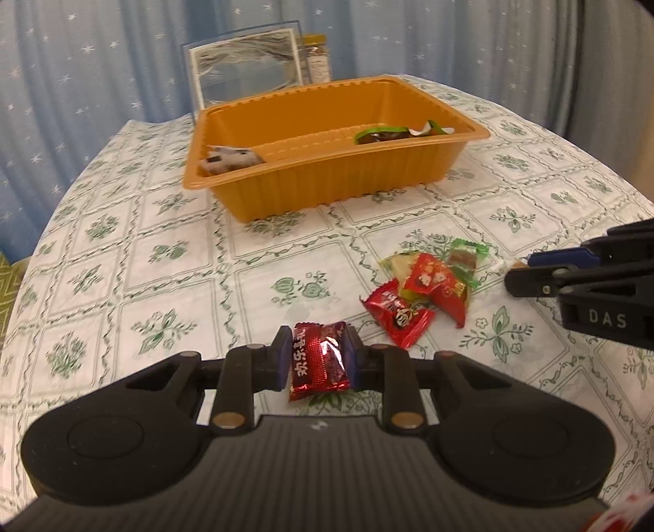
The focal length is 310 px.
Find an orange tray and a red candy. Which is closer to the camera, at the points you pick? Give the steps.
Orange tray: pixel (303, 130), depth ≈ 37.6 cm
Red candy: pixel (403, 322), depth ≈ 16.4 cm
Compare the depths: 16.4 < 37.6
Closer to the camera: red candy
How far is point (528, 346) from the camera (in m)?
0.148
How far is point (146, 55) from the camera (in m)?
0.517
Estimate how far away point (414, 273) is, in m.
0.180
